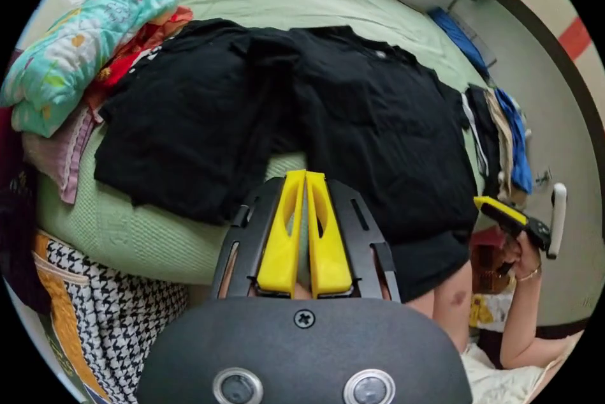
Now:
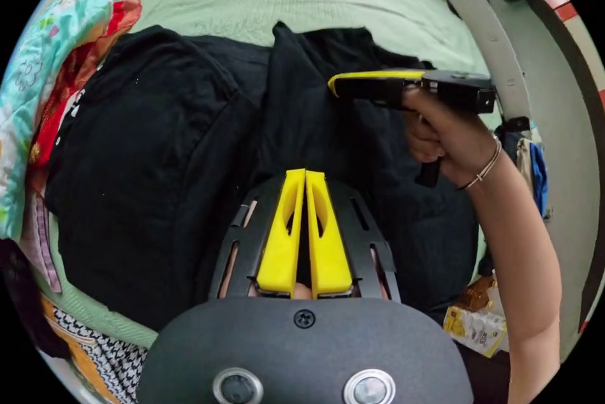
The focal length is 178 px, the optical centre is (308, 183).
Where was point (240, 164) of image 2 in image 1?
[287, 73]
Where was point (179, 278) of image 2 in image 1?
[233, 141]
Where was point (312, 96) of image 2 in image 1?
[322, 55]
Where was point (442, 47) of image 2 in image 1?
[413, 43]
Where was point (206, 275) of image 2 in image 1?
[257, 138]
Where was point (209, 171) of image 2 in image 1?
[270, 73]
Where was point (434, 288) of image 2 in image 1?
[445, 199]
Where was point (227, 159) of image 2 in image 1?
[281, 68]
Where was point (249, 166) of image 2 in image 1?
[292, 75]
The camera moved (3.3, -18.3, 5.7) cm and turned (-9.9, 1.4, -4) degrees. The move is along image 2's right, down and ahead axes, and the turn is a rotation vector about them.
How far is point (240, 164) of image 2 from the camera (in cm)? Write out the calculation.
Same point in image 1: (287, 73)
Lens distortion: too large to triangulate
Depth ≈ 14.2 cm
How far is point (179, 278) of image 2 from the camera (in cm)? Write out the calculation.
Same point in image 1: (233, 141)
Lens distortion: too large to triangulate
Depth ≈ 13.1 cm
